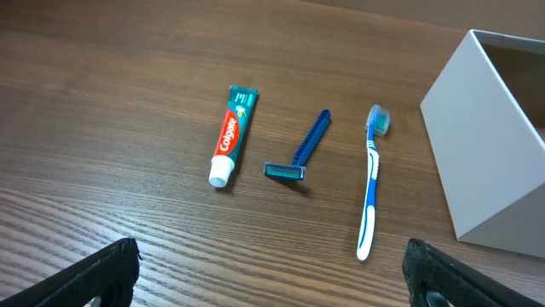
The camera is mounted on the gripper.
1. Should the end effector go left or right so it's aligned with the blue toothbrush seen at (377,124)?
right
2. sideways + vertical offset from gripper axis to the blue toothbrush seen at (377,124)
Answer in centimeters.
right by 11.8 cm / down by 3.5 cm
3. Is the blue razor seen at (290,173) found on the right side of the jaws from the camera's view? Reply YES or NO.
YES
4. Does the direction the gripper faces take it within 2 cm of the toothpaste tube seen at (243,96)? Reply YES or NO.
NO
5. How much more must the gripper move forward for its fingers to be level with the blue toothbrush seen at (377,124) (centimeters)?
22.5 cm
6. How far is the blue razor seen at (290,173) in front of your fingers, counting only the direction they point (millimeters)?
152 mm
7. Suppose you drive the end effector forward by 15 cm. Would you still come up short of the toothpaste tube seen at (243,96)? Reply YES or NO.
YES
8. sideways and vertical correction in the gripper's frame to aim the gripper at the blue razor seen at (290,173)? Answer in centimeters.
right by 1.6 cm / down by 5.7 cm
